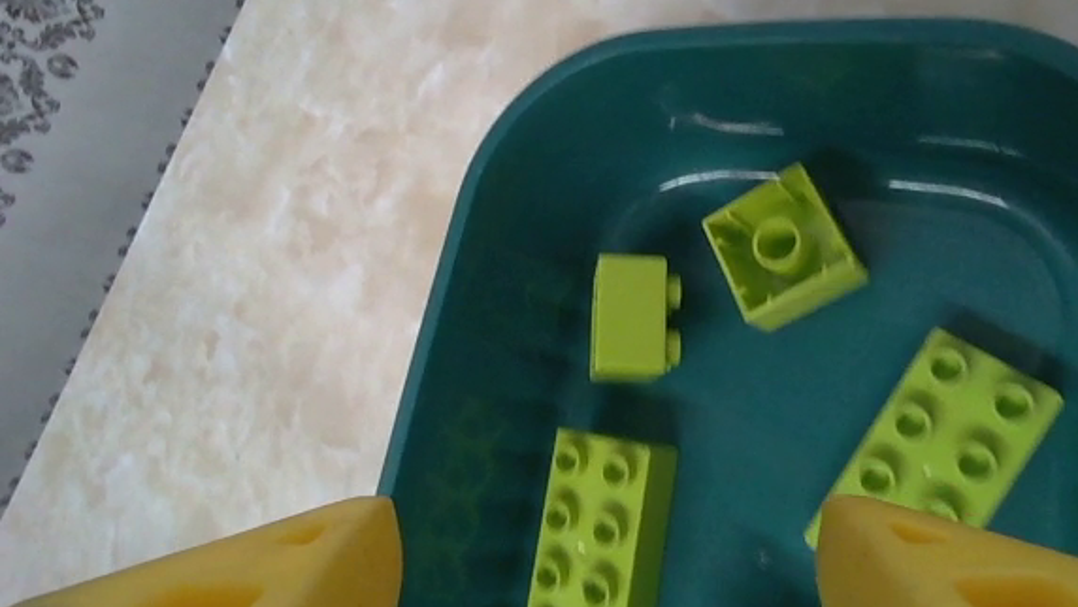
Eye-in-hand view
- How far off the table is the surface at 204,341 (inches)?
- approx. 0.0 in
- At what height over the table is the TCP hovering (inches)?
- approx. 4.9 in
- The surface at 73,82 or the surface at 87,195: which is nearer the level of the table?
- the surface at 87,195
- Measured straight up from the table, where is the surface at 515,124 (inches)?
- approx. 2.6 in
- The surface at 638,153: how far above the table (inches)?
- approx. 1.1 in
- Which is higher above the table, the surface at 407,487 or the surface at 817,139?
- the surface at 407,487
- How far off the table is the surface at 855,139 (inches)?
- approx. 1.0 in
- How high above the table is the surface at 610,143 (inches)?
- approx. 1.6 in
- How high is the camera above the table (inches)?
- approx. 8.3 in
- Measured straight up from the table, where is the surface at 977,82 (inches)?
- approx. 2.1 in
